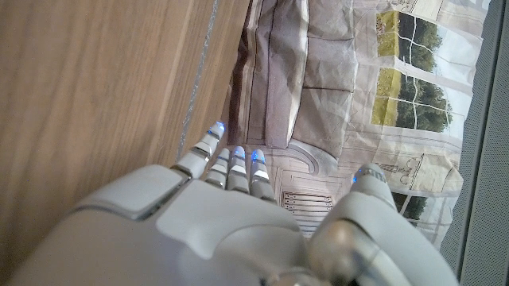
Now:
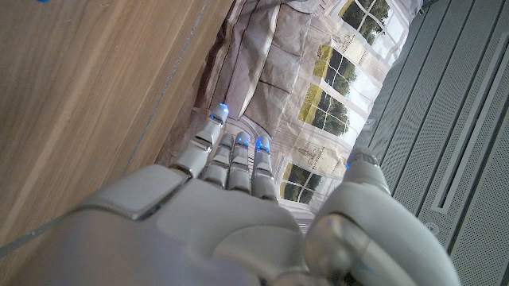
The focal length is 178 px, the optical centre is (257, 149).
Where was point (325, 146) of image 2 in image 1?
[426, 152]
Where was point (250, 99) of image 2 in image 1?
[295, 116]
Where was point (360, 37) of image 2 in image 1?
out of view
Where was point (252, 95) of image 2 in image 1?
[297, 110]
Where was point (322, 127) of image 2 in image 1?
[413, 125]
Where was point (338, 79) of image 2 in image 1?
[416, 52]
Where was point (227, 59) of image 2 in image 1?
[257, 73]
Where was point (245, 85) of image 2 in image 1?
[286, 99]
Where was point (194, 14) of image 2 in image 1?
[204, 11]
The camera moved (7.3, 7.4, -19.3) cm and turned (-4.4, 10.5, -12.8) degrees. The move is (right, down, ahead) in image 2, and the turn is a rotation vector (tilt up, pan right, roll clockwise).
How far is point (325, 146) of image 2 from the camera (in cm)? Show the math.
Match in image 1: (426, 152)
Lens distortion: small
Corrected for the turn = (426, 152) rotated by (4.4, -10.5, 12.8) degrees = (370, 168)
Shift in x = 370 - 325 = 45 px
Pixels from centre = 370 - 257 = 113 px
Depth = (focal length × move right - pixels from centre × move ahead) / shift = (178 × 7.3 - 113 × (-19.3)) / 45 = (1299.4 - (-2180.9)) / 45 = 3480.3 / 45 = 77.3 cm
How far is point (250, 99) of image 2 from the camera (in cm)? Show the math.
Match in image 1: (295, 116)
Lens distortion: small
Corrected for the turn = (295, 116) rotated by (4.4, -10.5, 12.8) degrees = (270, 108)
Shift in x = 270 - 250 = 20 px
Pixels from centre = 270 - 257 = 13 px
Depth = (focal length × move right - pixels from centre × move ahead) / shift = (178 × 7.3 - 13 × (-19.3)) / 20 = (1299.4 - (-250.9)) / 20 = 1550.3 / 20 = 77.5 cm
